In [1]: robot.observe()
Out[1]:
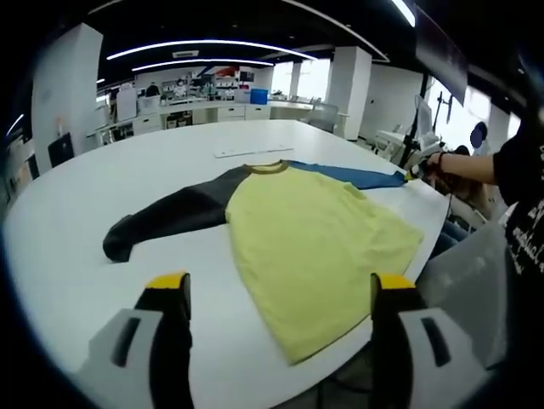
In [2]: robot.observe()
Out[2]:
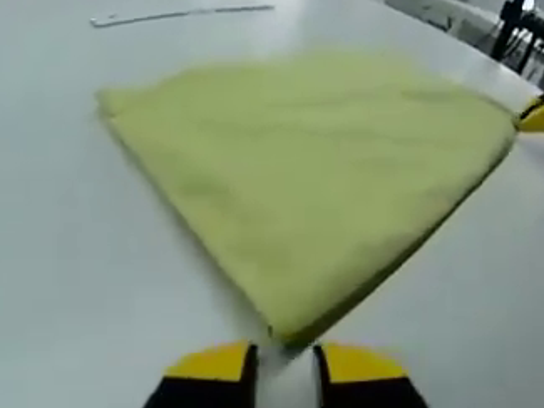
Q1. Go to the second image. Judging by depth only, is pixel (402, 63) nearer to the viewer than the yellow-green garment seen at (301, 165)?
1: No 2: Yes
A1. 1

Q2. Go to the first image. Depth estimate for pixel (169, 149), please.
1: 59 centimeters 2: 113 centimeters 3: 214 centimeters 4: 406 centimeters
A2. 1

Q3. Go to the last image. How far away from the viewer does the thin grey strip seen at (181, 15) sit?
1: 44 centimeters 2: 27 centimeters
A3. 1

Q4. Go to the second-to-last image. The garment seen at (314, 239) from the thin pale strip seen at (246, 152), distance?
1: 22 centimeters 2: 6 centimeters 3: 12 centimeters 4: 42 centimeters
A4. 4

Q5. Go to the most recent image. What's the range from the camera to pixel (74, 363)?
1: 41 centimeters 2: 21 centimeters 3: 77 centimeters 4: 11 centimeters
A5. 4

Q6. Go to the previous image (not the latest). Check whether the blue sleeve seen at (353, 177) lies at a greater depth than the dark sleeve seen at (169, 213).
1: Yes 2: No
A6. 1

